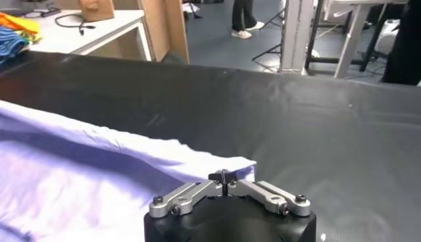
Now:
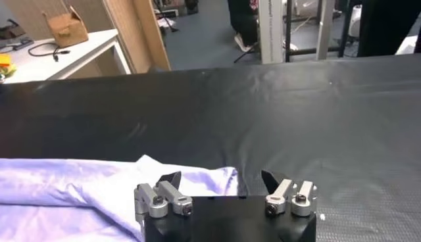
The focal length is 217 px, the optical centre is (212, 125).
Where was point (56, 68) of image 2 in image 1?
[80, 43]
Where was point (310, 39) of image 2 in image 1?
[333, 47]
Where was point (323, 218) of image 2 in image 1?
[323, 239]
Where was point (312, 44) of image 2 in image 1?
[335, 53]
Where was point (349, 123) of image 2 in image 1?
[363, 149]
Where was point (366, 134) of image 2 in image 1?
[377, 163]
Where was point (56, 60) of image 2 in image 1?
[82, 34]
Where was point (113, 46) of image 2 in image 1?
[137, 27]
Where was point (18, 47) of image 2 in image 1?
[46, 14]
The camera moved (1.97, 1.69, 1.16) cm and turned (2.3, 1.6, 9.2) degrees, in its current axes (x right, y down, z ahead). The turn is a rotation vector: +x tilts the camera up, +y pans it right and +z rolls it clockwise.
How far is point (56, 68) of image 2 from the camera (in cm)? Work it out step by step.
Same point in image 1: (80, 43)
Lens distortion: small
With the camera's turn undone = (80, 43) rotated by (-2.3, -1.6, -9.2) degrees = (62, 74)
Parallax in x = 62 - 56 = 6 px, too small to triangulate
Depth by eye ~ 88.6 cm
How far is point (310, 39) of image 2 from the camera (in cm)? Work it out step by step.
Same point in image 1: (333, 47)
Lens distortion: small
With the camera's turn undone = (333, 47) rotated by (-2.3, -1.6, -9.2) degrees = (311, 40)
Parallax in x = 311 - 310 = 1 px, too small to triangulate
Depth by eye ~ 251.7 cm
